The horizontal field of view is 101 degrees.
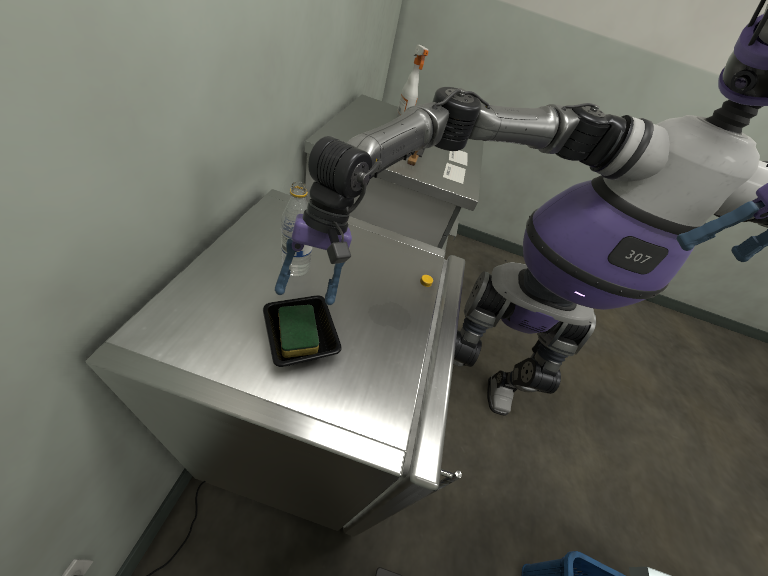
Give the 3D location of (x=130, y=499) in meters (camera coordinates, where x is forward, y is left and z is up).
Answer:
(0.816, 0.658, -0.549)

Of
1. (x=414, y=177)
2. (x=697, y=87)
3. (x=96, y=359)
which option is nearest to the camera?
(x=96, y=359)

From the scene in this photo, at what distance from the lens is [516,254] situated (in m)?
2.530

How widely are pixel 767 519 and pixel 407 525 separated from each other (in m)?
1.804

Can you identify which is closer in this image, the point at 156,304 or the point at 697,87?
the point at 156,304

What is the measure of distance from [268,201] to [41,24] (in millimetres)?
533

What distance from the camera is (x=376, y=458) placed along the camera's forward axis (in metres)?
0.498

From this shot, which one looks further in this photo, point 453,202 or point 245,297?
point 453,202

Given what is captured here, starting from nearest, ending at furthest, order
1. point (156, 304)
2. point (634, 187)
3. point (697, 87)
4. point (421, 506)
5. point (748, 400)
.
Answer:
point (156, 304) → point (634, 187) → point (421, 506) → point (697, 87) → point (748, 400)

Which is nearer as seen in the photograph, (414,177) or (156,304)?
(156,304)

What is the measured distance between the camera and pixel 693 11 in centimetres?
144.5

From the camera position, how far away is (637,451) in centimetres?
159.9

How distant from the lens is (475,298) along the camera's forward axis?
3.945ft

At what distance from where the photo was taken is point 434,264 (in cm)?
84.8

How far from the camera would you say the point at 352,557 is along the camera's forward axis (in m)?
1.079

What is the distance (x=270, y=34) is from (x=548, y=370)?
139.9 centimetres

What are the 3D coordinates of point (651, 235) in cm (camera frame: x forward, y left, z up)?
(74.6, -63.4, 12.4)

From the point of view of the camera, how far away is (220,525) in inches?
41.62

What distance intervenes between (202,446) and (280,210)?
1.959ft

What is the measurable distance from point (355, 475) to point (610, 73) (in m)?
2.218

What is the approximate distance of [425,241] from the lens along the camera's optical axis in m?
1.242

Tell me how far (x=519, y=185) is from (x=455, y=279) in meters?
1.676

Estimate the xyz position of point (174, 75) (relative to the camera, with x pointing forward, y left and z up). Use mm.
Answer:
(514, 342, 347)
